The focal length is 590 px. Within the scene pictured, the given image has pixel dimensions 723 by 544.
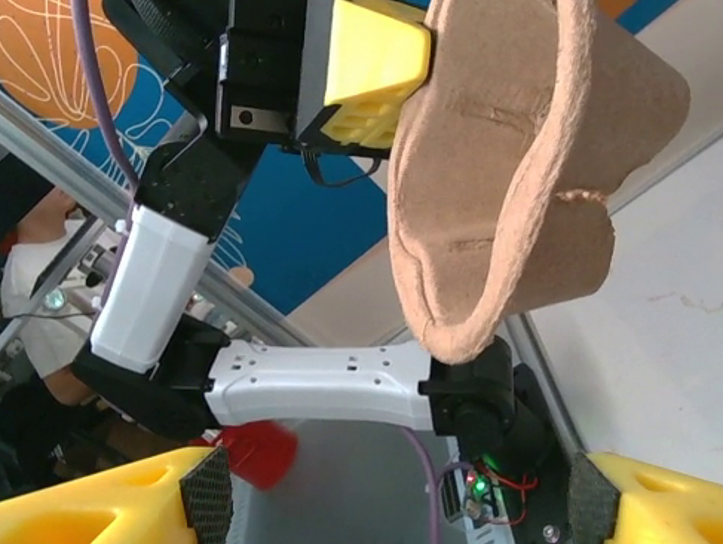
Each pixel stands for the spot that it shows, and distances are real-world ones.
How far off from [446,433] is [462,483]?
0.121 meters

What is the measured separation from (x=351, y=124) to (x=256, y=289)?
635 mm

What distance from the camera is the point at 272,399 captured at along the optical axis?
1.646ft

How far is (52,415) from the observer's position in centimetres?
243.8

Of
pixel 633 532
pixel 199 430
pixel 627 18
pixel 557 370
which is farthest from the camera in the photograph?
pixel 627 18

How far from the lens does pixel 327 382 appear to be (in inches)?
19.18

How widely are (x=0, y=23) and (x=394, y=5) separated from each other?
1.958 ft

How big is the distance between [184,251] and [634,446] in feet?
1.274

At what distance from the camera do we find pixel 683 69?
666mm

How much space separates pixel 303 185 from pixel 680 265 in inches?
17.30

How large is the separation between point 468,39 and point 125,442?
2.758 meters

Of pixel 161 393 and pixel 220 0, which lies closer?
pixel 220 0

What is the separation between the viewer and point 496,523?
1.707ft

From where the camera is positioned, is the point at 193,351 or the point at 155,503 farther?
the point at 193,351

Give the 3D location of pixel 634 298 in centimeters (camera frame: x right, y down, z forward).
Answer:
(27.5, 2.6, 57.2)

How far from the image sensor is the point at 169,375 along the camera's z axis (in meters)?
0.510

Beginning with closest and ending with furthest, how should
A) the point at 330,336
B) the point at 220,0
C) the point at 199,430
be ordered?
the point at 220,0 → the point at 199,430 → the point at 330,336

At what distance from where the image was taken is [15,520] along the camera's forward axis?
69mm

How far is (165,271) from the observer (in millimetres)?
425

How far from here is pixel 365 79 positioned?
18.4cm

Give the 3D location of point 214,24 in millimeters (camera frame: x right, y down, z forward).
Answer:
(-75, -126, 299)

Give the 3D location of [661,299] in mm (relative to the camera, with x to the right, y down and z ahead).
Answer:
(289, 27, 547)
